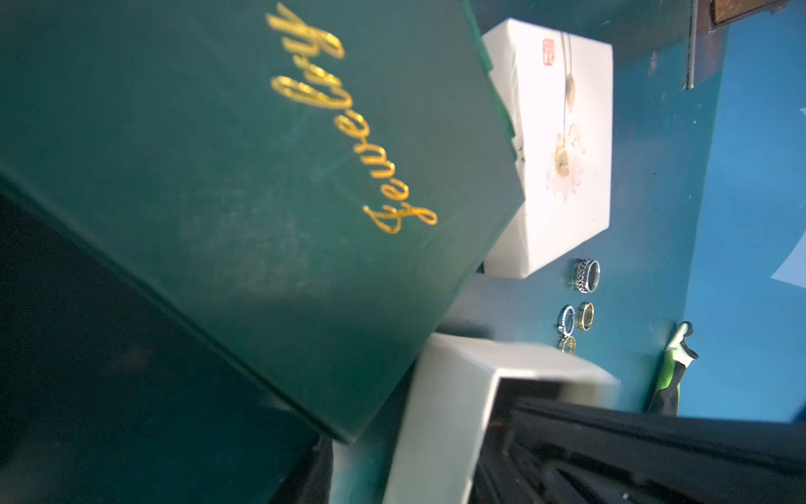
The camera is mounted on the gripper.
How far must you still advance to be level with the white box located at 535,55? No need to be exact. Along the tool axis, the white box located at 535,55 sits beyond the tool tip by 6 centimeters.
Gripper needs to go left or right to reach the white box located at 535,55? Relative to the end effector, the white box located at 535,55 falls on the right.
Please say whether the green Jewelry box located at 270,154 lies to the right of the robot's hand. No.
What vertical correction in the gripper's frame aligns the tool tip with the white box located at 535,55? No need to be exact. The up/down offset of the white box located at 535,55 from the tool axis, in the end effector's frame, is 11 centimeters up.
